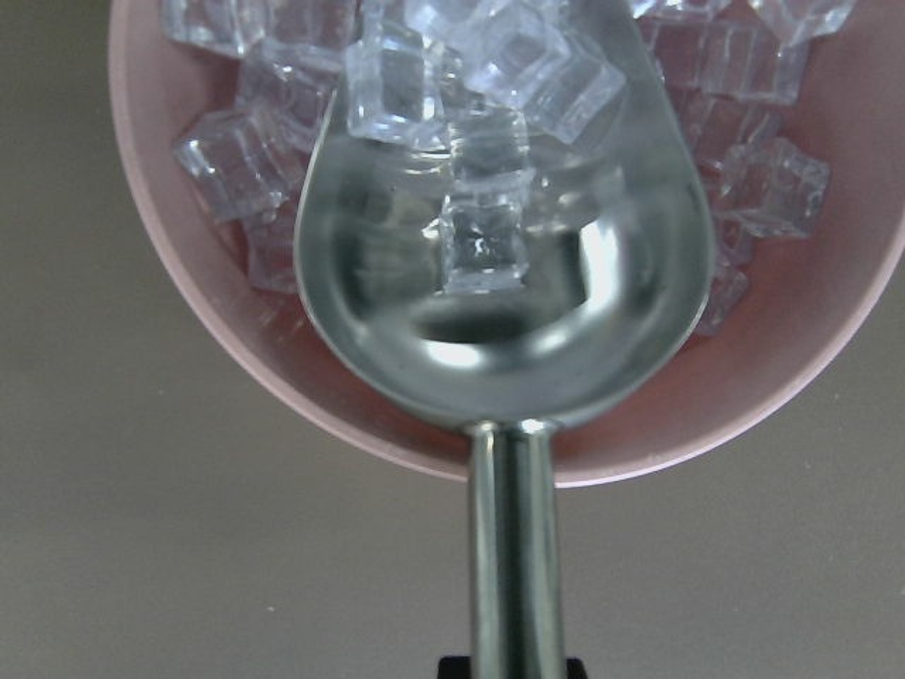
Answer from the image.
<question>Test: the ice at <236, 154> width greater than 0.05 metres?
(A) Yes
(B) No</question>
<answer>(B) No</answer>
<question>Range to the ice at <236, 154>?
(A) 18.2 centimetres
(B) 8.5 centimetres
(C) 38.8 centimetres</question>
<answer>(A) 18.2 centimetres</answer>
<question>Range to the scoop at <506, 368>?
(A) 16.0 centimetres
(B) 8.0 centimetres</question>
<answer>(A) 16.0 centimetres</answer>
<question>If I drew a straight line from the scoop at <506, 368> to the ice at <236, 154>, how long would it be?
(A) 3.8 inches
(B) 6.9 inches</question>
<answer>(A) 3.8 inches</answer>
